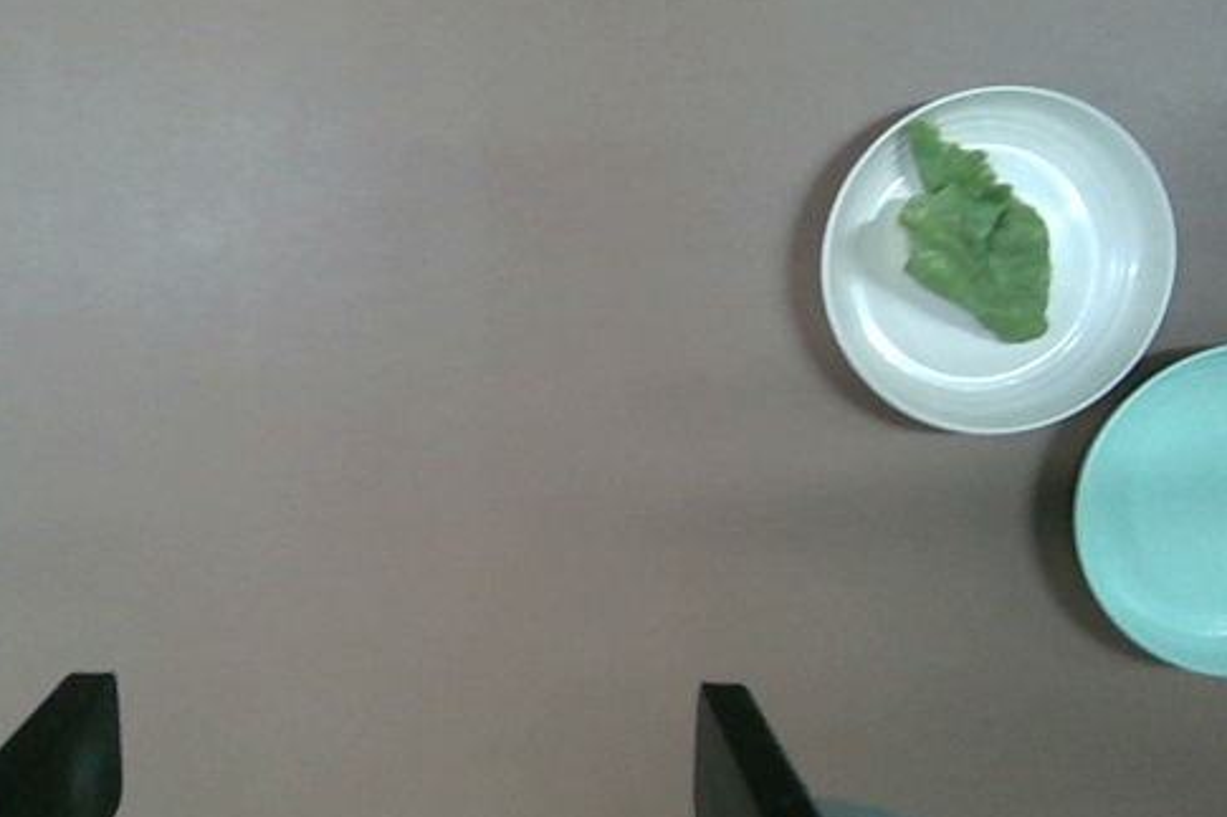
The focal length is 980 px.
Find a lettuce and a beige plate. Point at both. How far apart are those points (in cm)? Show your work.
Lettuce: at (977, 236), depth ~ 55.1 cm
Beige plate: at (1109, 287), depth ~ 56.3 cm
Offset in the image plane ~ 8.8 cm
Depth offset = 56.3 - 55.1 = 1.2 cm
Straight-line distance = sqrt(offset in the image plane**2 + depth offset**2) = sqrt(8.8**2 + 1.2**2) = 8.9 cm
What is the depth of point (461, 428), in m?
0.602
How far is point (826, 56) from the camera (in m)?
0.573
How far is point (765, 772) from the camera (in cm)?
12.0
